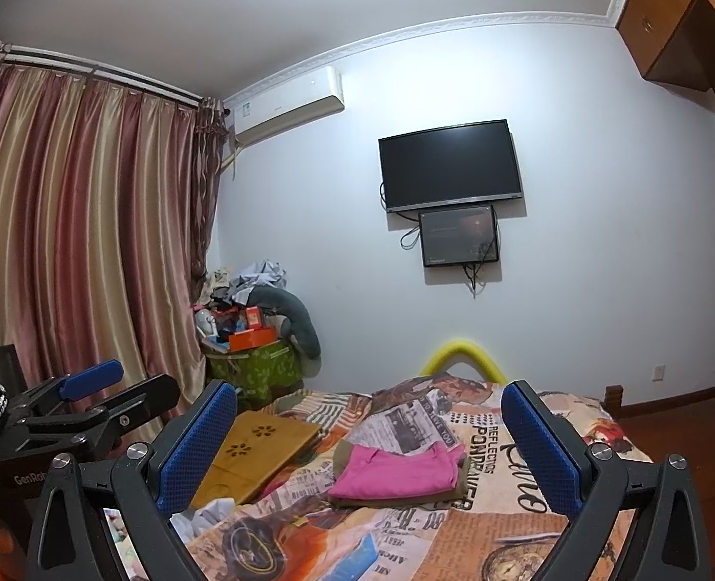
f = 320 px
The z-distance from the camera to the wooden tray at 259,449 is 0.83 metres.
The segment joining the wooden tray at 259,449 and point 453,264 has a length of 1.24 metres.
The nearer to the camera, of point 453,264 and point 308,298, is point 453,264.
